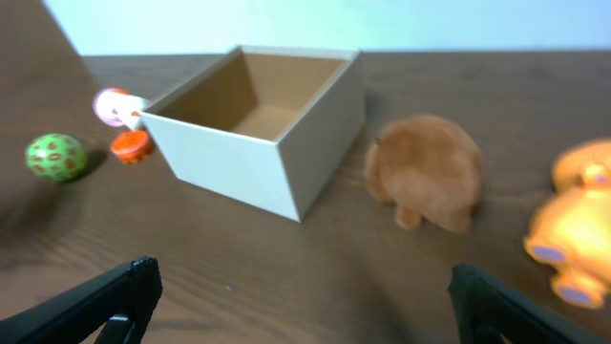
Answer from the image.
Should the TCP slide left or right to align with the brown plush toy near [423, 170]? Answer in a sentence.

Pretty sure it's right.

Along the approach vector, what's the offset from the TCP to the brown plush toy near [423, 170] (centimetres)? Tell me briefly.

15.3 cm in the pointing direction.

